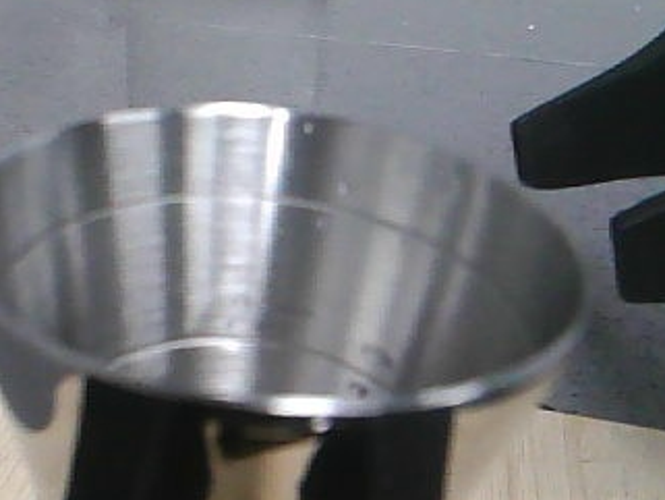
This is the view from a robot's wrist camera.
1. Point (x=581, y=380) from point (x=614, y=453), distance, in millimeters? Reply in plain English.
Going straight from point (x=581, y=380) to point (x=614, y=453) covers 70mm.
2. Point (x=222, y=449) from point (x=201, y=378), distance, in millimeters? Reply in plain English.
Going straight from point (x=222, y=449) to point (x=201, y=378) covers 59mm.
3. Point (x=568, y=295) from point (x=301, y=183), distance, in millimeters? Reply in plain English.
Going straight from point (x=568, y=295) to point (x=301, y=183) covers 36mm.
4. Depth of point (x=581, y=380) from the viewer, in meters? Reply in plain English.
The camera is separated from point (x=581, y=380) by 0.385m.
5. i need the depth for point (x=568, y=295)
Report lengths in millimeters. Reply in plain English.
The camera is separated from point (x=568, y=295) by 86mm.
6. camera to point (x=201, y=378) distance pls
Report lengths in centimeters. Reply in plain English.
The z-distance from the camera to point (x=201, y=378) is 11.8cm.
